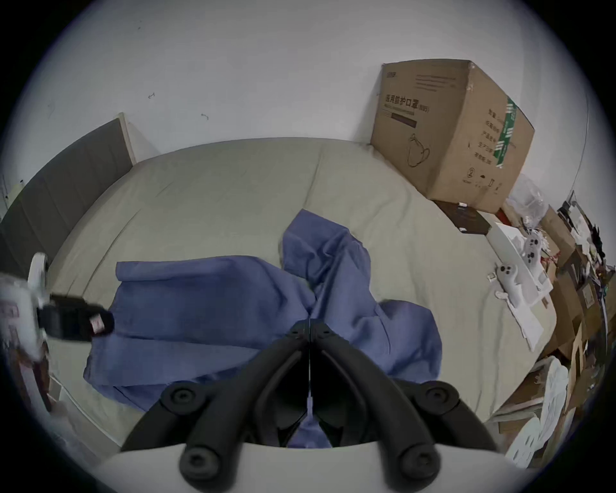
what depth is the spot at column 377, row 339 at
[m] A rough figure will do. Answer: I'd say 0.19 m.
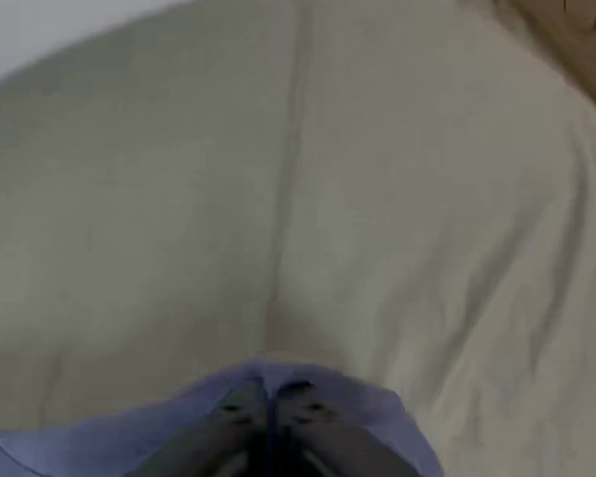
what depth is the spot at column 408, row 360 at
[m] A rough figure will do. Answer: I'd say 0.33 m.
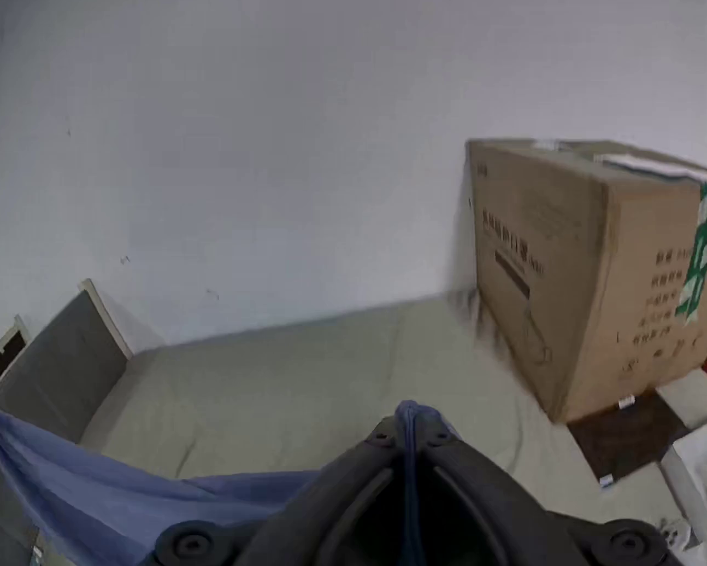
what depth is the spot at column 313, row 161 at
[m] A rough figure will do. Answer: I'd say 0.86 m.
